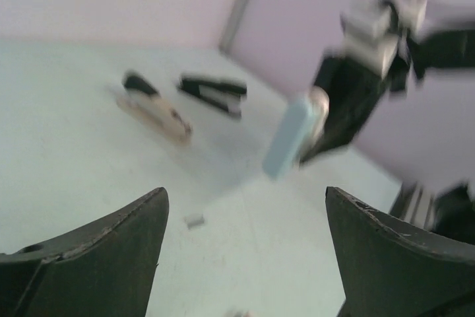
How much lateral travel brings the tool tip in line with the beige stapler located at (x=157, y=112) (inches)?
left 6.0
How far is the beige stapler located at (x=157, y=112) in front of your fingers, counting only the gripper's forward direction (inches)? Just the number.
11.0
